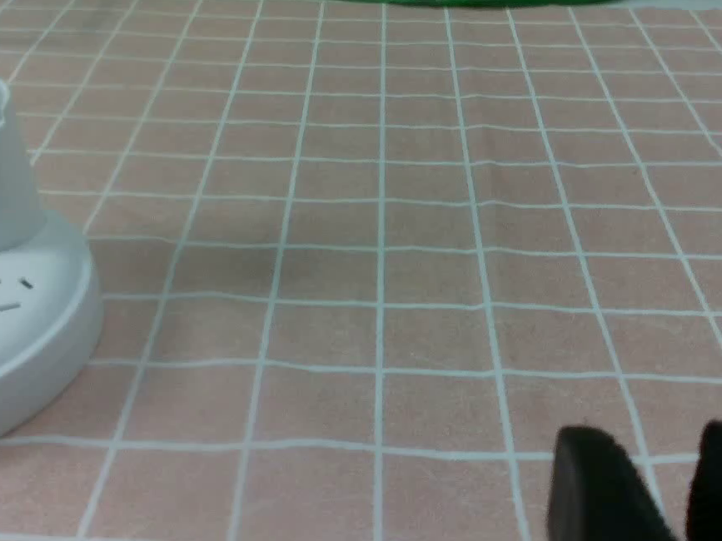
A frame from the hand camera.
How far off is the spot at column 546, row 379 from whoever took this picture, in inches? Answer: Around 12.1 in.
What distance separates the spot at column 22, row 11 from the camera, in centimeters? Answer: Somewhere near 59.6 cm.
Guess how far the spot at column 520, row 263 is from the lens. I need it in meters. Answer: That's 0.365 m.
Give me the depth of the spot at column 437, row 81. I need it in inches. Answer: The spot at column 437, row 81 sits about 20.2 in away.
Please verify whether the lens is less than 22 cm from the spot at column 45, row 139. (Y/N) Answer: N
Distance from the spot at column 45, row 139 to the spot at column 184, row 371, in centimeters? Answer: Somewhere around 21.5 cm.
